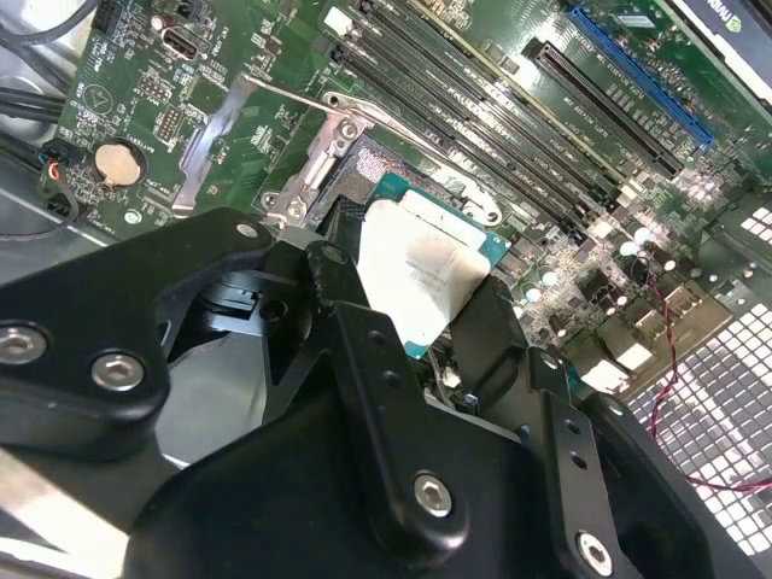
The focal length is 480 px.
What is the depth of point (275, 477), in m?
0.07
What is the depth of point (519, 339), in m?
0.13
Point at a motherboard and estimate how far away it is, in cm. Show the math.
Location: (585, 129)
Endpoints: (92, 29), (715, 217)
Apparent span = sqrt((715 - 92)**2 + (217 - 29)**2) = 651 px
Real span ~ 30.3 cm
Depth = focal length * real span / apparent span = 480 * 30.3 / 651 = 22.3 cm
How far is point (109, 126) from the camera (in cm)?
21.5
